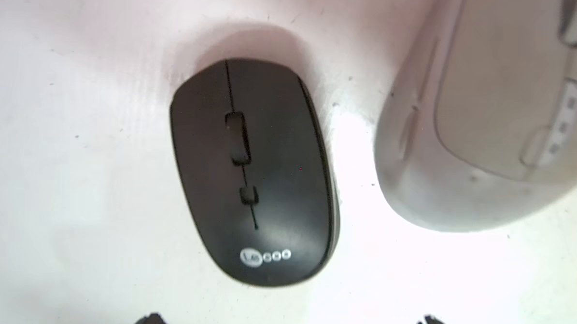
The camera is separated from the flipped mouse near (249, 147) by 11.2 centimetres.
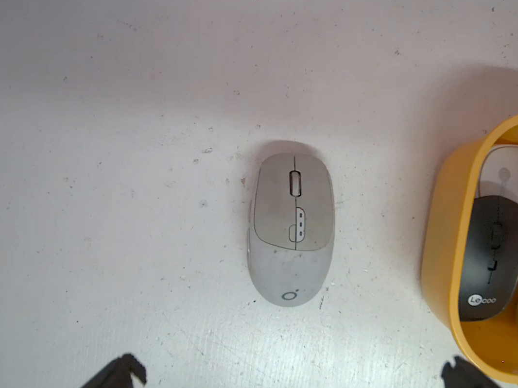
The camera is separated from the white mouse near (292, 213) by 22.6 centimetres.
